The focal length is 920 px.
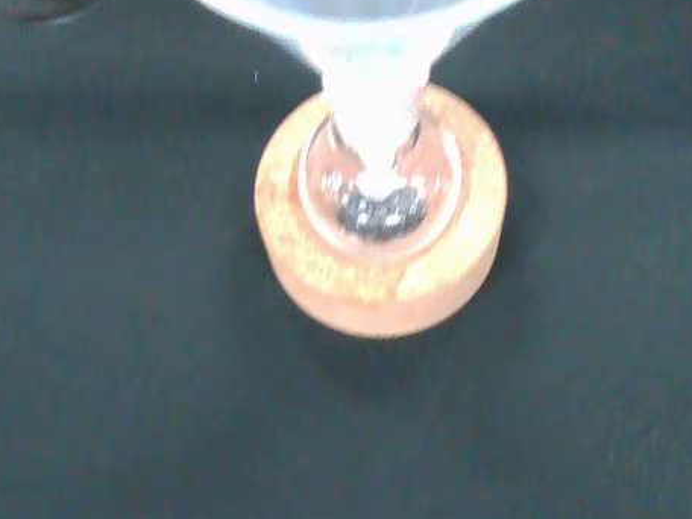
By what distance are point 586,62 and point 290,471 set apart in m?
0.178

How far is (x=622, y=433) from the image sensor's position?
0.286 m

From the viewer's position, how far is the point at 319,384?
11.68 inches

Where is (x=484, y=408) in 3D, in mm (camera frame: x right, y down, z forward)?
(43, 47, 291)

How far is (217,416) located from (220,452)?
0.012 metres

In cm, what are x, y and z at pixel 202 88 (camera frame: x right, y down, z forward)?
(-5.3, -6.3, 34.2)

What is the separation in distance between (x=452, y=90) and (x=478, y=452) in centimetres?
13.1

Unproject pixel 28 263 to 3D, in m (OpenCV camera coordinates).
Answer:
(-0.110, 0.001, 0.318)

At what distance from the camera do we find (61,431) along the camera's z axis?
0.295 m

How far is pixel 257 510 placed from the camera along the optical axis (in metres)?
0.282

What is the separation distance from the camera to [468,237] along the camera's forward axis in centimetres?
28.1

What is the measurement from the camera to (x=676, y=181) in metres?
0.318

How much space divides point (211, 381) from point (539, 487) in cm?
10.7

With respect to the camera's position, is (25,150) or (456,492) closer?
(456,492)

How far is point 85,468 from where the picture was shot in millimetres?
290

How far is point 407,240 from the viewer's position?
281 mm

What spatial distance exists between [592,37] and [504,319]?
0.373ft

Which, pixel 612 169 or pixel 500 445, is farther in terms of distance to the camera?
pixel 612 169

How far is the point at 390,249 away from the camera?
281 millimetres

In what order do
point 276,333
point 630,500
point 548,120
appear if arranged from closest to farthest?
point 630,500, point 276,333, point 548,120

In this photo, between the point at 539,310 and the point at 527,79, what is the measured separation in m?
0.088

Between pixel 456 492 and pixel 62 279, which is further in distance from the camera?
pixel 62 279

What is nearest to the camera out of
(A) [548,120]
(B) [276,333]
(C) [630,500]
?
(C) [630,500]
